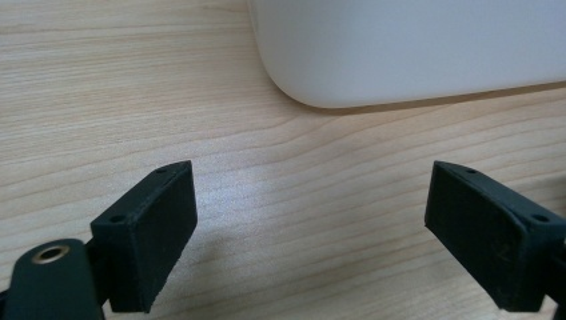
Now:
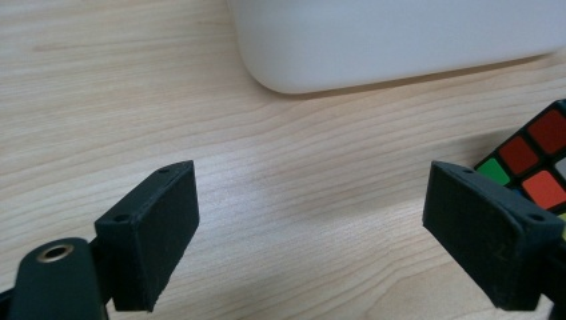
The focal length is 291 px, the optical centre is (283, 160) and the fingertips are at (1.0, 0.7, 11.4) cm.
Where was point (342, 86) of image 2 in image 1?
[386, 101]
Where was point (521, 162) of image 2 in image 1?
out of view
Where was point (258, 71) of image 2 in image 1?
[282, 76]
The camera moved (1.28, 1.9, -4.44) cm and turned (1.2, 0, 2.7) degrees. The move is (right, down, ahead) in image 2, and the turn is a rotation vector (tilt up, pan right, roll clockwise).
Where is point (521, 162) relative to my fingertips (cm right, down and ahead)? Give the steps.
Match in image 1: out of view, so can't triangulate
Depth by eye ~ 13.5 cm
Right of the camera ~ 11.2 cm
Down from the camera ~ 0.1 cm
Offset = (right, down, depth) - fingertips = (11.2, 0.1, 13.5) - (1.0, 0.7, 11.4) = (10.2, -0.6, 2.1) cm
Between the fingers? no
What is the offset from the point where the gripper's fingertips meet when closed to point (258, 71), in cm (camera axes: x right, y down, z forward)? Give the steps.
Match in image 1: (282, 76)
Lens distortion: small
Corrected for the turn = (282, 76) rotated by (-1.2, 0, -2.7) degrees = (278, 83)
Shift in x = 278 - 258 = 20 px
Pixels from centre = 278 - 283 = -5 px
Depth = (focal length * move right - pixels from centre * move ahead) / shift = (291 * 1.28 - (-5) * (-4.44)) / 20 = (372.48 - 22.2) / 20 = 350.28 / 20 = 17.5 cm
Right of the camera = (x - centre x) * depth / focal length = (258 - 283) * 17.5 / 291 = -1.5 cm
Down from the camera = (y - centre y) * depth / focal length = (71 - 160) * 17.5 / 291 = -5.4 cm
Offset = (right, down, depth) - fingertips = (-1.5, -5.4, 17.5) - (1.0, 0.7, 11.4) = (-2.5, -6.1, 6.1) cm
Between the fingers? no
